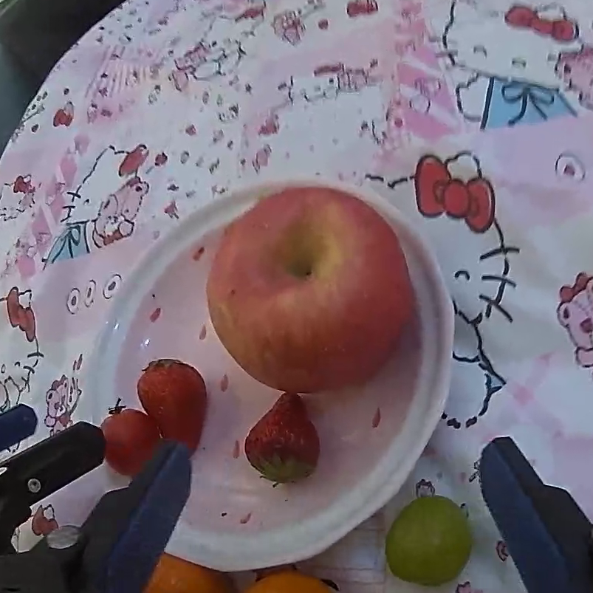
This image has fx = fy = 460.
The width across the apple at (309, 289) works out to 77 millimeters.
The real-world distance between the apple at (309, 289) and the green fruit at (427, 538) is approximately 96 millimeters.
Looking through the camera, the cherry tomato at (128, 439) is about 196 millimeters away.
